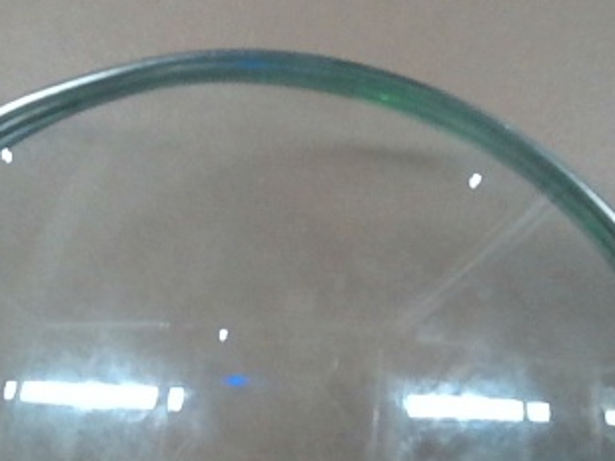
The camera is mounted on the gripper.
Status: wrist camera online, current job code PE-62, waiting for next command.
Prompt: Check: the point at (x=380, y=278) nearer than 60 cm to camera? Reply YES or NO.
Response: YES

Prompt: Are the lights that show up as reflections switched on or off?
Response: Switched on

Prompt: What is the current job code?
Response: The current job code is PE-62.

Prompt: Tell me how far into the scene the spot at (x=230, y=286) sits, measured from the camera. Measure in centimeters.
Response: 26.8

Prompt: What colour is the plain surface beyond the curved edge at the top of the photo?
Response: The plain surface is a dull brown.

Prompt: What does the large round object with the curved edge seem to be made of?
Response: Clear glass

